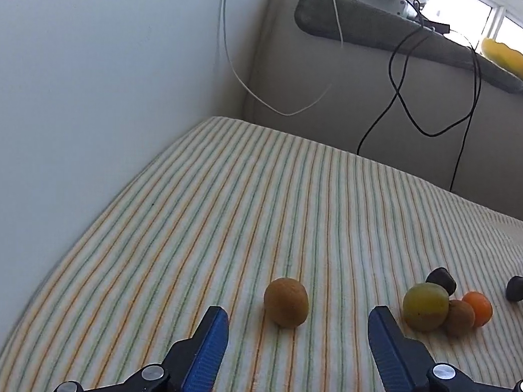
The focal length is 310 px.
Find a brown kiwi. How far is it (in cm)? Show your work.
Position in the image: (286, 310)
Edges: (286, 277), (286, 328)
Span in the image = 328 - 277 = 51 px
True span ≈ 2.8 cm
Distance = focal length · true span / span in the image = 310 · 2.8 / 51 = 17.0 cm
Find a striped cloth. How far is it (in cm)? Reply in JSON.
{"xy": [285, 201], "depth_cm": 25.6}
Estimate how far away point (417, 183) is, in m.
0.347
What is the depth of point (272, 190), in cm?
26.2
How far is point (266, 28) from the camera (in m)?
0.434
